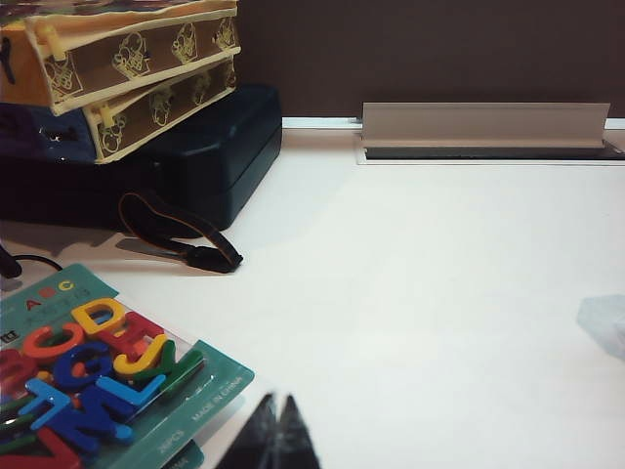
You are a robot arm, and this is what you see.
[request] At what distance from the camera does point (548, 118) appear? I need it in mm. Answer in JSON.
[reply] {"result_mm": 673}
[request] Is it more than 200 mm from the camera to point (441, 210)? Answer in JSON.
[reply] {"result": true}
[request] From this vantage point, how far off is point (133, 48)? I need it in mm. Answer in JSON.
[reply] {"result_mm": 369}
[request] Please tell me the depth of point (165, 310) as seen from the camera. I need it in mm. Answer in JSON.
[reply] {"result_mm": 347}
